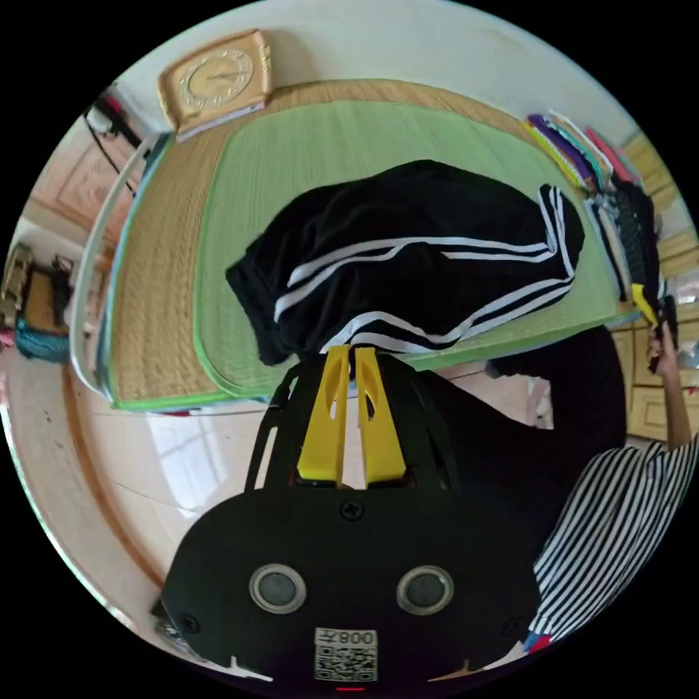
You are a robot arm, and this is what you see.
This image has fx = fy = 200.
closer one? point (222, 431) / point (242, 341)
Answer: Point (242, 341)
How far does the camera sit from point (475, 242)?
Answer: 23.5 centimeters
What depth does the camera see point (397, 481) at?
Answer: 6.1 centimeters
